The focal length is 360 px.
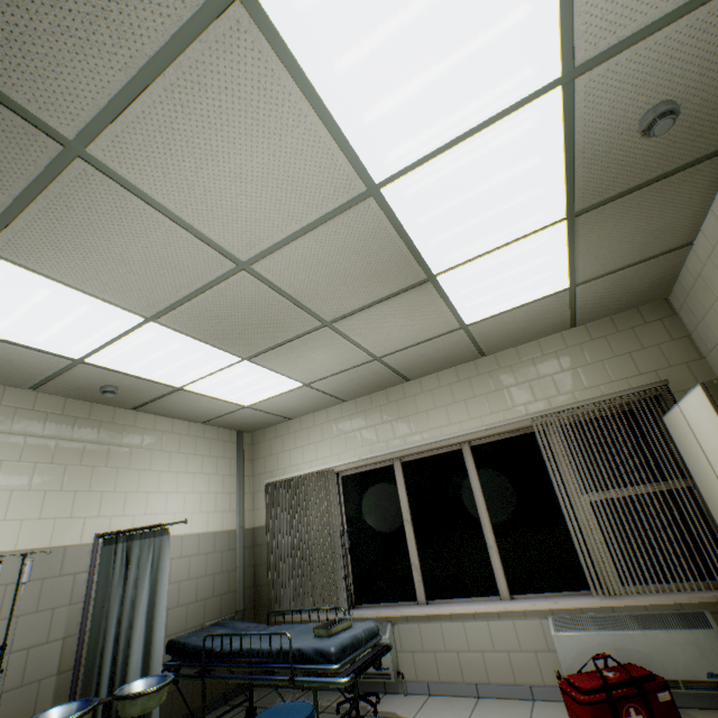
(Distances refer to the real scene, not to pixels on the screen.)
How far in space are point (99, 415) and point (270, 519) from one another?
102 inches

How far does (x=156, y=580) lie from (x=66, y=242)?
2880 mm

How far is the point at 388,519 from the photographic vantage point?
4.60 meters

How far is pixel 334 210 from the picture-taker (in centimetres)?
212

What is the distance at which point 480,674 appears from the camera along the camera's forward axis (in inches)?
138

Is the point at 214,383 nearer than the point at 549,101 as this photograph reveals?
No

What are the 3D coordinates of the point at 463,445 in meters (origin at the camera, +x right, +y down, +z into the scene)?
(1.28, 1.06, 4.38)

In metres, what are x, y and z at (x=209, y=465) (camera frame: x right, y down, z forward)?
(-2.12, 1.50, 5.09)

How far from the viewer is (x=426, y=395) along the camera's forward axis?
468 cm

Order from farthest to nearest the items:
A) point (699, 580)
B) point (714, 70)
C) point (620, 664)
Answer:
point (699, 580) > point (620, 664) > point (714, 70)

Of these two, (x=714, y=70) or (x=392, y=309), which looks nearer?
(x=714, y=70)

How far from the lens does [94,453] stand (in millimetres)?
3885

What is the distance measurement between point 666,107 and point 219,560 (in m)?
5.95

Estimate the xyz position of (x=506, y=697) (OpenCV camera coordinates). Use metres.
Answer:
(1.37, 3.15, 3.34)

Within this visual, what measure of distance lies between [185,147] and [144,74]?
294 mm

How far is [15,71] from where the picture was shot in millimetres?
1331

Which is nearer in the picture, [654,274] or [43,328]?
[43,328]

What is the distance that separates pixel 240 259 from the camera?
2.36m

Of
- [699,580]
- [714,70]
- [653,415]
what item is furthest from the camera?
[653,415]

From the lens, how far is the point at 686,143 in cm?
203

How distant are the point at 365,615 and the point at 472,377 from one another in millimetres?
3038

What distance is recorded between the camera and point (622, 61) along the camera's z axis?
1.59 m

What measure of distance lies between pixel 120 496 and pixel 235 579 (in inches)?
77.2
